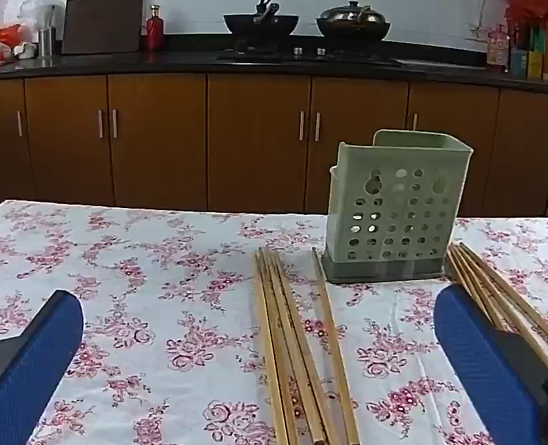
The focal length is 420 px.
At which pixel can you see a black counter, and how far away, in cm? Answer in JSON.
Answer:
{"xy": [261, 61], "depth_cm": 144.0}

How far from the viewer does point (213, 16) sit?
1.83 meters

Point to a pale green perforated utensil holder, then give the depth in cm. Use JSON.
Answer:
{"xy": [398, 205], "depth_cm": 38.6}

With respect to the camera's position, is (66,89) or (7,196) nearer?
(66,89)

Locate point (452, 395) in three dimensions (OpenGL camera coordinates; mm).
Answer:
(130, -130, -273)

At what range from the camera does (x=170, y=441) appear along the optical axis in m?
0.23

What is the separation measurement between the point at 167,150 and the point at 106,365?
1323 millimetres

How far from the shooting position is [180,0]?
1790 mm

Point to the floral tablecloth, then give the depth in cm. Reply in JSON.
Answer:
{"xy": [151, 411], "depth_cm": 25.5}

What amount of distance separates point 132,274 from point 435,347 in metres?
0.29

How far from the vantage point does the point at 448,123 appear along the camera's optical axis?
1521mm

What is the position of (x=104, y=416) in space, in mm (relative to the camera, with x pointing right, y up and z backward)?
(-109, -131, -244)

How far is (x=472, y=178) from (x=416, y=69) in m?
0.51

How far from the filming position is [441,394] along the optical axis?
0.28 metres

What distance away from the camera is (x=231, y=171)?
157.2cm

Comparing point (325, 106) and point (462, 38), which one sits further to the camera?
point (462, 38)

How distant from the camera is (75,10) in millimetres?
1719

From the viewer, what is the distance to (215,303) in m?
0.38

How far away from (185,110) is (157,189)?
0.33m

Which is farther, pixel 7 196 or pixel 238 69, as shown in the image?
pixel 7 196
